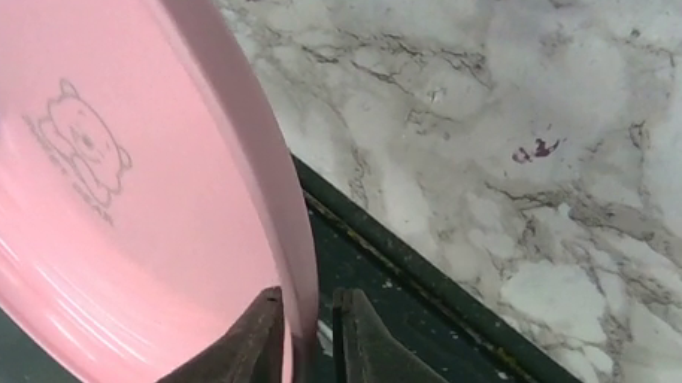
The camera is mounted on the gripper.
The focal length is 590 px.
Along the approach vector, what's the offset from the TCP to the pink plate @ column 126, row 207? The fingertips would draw level with the pink plate after a forward move of 3.4 cm.
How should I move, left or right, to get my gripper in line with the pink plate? Relative to my fingers, the pink plate is on my left.
